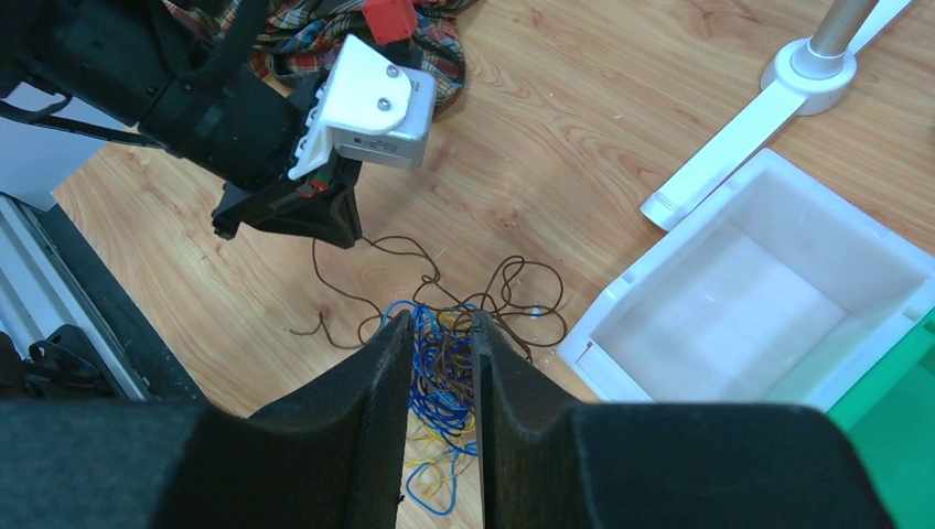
Question: After a quarter turn to the left, which edge would the white bin at (777, 292) be closer to, the top or bottom?
Answer: top

Question: Which edge of the photo, left or right, is the white bin at (777, 292) farther from?
Answer: left

